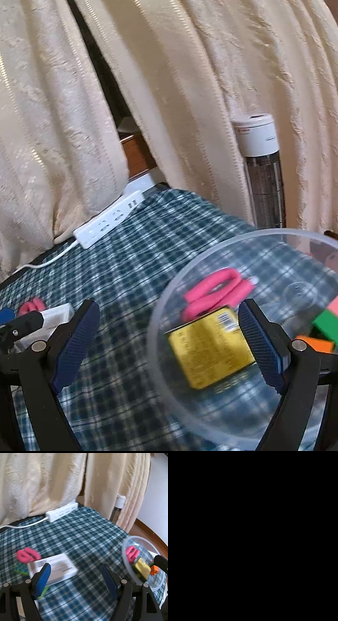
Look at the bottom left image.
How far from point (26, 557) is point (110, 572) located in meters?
0.198

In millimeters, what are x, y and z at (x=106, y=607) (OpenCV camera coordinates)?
(57, 159, 136)

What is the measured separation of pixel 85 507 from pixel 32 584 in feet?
1.447

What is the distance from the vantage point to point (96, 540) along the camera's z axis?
290 mm

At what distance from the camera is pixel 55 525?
1.057ft

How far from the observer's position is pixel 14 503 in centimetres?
21.3

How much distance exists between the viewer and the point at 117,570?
0.212 metres

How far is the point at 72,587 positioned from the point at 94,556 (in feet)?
0.354

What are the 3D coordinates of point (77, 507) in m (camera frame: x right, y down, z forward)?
(-0.033, -0.166, 0.456)

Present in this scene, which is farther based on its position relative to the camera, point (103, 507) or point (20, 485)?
point (103, 507)

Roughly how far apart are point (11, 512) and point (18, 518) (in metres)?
0.050

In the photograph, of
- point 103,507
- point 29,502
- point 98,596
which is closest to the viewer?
point 98,596

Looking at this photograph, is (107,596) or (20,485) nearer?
(107,596)

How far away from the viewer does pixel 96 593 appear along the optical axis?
0.161 m

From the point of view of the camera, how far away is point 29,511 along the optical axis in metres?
0.308

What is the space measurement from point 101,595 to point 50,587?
12.1 centimetres

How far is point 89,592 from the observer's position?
0.163m

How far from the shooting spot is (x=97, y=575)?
0.196 meters

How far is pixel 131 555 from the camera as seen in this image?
0.243 metres

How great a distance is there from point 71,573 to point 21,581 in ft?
0.450

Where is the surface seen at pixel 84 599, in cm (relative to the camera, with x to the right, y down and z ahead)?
(0.5, 13.8, 14.8)

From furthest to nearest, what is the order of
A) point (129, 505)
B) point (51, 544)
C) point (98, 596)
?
point (129, 505)
point (51, 544)
point (98, 596)
